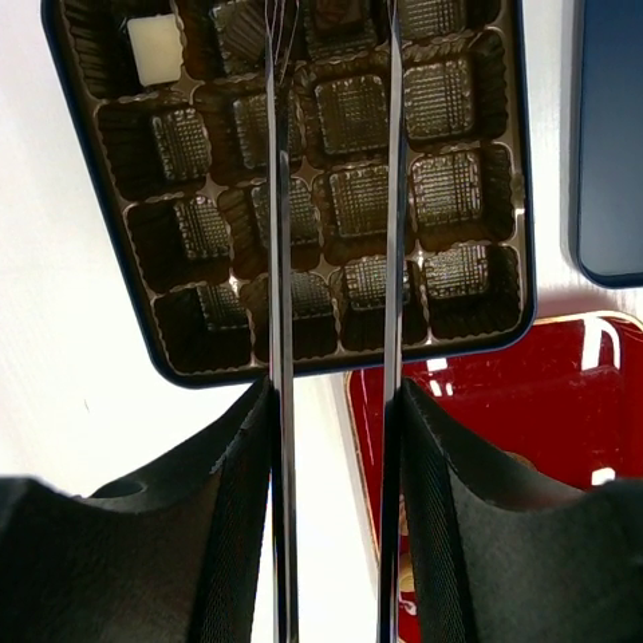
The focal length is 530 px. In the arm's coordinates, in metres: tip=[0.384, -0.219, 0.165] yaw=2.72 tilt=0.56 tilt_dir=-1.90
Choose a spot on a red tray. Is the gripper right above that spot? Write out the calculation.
Red tray: pixel (561, 398)
Going straight down, the gripper lands at: (351, 278)
Offset right in the picture ≈ 0.125 m
Offset up in the picture ≈ -0.073 m
Picture right, in the arm's axes = (cos(yaw), sin(yaw)) = (cos(2.72), sin(2.72)) = (-0.912, 0.409)
Picture up, in the arm's axes = (-sin(yaw), cos(yaw)) = (-0.409, -0.912)
Move = offset right * picture right + offset up * picture up = 0.125 * (-0.912, 0.409) + (-0.073) * (-0.409, -0.912) = (-0.084, 0.118) m
Goal = tip + move = (0.384, -0.219) + (-0.084, 0.118) = (0.300, -0.101) m
Distance to move = sqrt((-0.084)^2 + 0.118^2) = 0.145 m
Lined up (within 0.02 m)? 0.145 >= 0.02, so no
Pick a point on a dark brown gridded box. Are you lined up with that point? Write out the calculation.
Dark brown gridded box: pixel (177, 150)
Going straight down, the gripper lands at: (351, 278)
Offset right in the picture ≈ -0.090 m
Offset up in the picture ≈ 0.063 m
Picture right, in the arm's axes = (cos(yaw), sin(yaw)) = (cos(2.72), sin(2.72)) = (-0.912, 0.409)
Picture up, in the arm's axes = (-sin(yaw), cos(yaw)) = (-0.409, -0.912)
Move = offset right * picture right + offset up * picture up = -0.090 * (-0.912, 0.409) + 0.063 * (-0.409, -0.912) = (0.056, -0.094) m
Goal = tip + move = (0.384, -0.219) + (0.056, -0.094) = (0.440, -0.313) m
Distance to move = sqrt(0.056^2 + (-0.094)^2) = 0.109 m
Lined up (within 0.02 m)? 0.109 >= 0.02, so no
